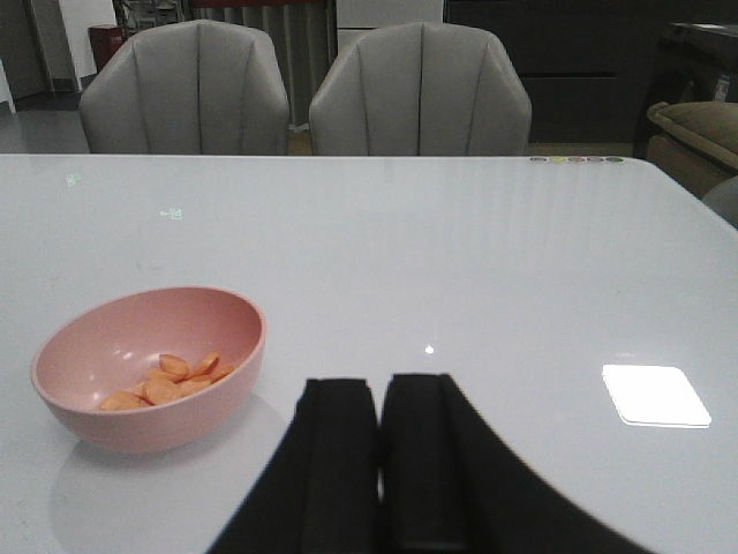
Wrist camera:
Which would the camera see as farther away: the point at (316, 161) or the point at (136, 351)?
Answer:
The point at (316, 161)
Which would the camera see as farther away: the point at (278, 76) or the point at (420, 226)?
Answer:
The point at (278, 76)
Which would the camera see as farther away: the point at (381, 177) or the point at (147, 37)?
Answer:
The point at (147, 37)
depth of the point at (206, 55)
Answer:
134.4 cm
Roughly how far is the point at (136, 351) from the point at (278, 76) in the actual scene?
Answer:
101.6 cm
